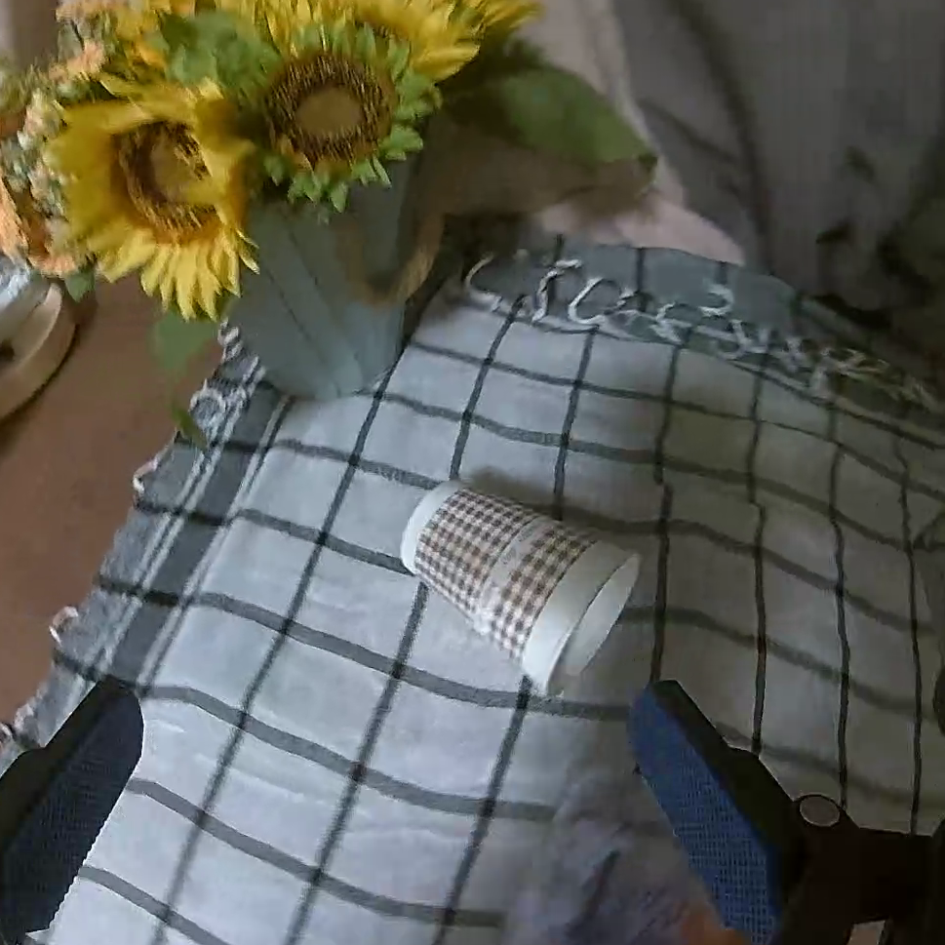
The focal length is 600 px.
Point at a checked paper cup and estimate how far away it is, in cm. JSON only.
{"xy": [540, 586], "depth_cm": 23.0}
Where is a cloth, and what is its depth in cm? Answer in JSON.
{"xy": [275, 934], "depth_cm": 21.8}
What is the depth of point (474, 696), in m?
0.27
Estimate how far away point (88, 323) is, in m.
0.52
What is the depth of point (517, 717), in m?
0.26
